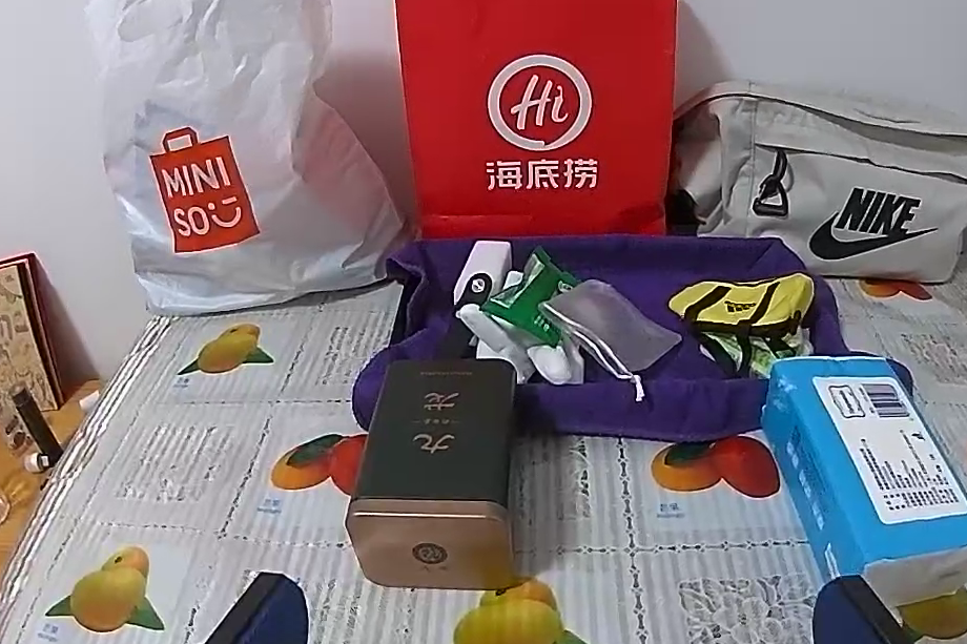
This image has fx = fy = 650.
Q: If the red paper bag at column 538, row 92 is the reference, is the blue tissue pack farther from the camera or closer?
A: Closer.
Q: Looking at the gripper camera image, is the dark green box at column 434, row 468 wider than 3 cm?
A: Yes.
Q: Is the dark green box at column 434, row 468 at a larger or smaller distance from the camera than the grey Nike bag at column 846, row 196? Say farther or closer.
A: Closer.
Q: Getting the white Miniso plastic bag at column 223, row 132 to the red paper bag at column 538, row 92 means moving it which way on screen, right or left?
A: Right.
